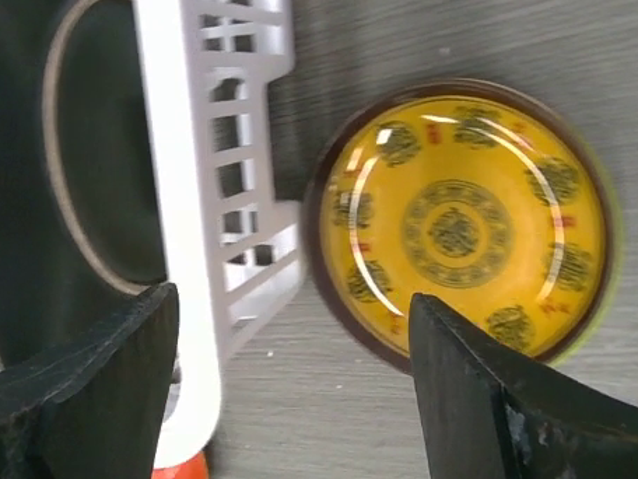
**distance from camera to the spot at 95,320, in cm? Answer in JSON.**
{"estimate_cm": 22.3}

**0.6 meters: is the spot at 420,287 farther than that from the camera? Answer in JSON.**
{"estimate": false}

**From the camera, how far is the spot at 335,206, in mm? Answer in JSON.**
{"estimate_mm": 323}

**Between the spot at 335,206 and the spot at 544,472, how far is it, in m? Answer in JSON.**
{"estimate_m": 0.260}

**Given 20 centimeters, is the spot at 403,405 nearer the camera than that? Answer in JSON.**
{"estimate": false}

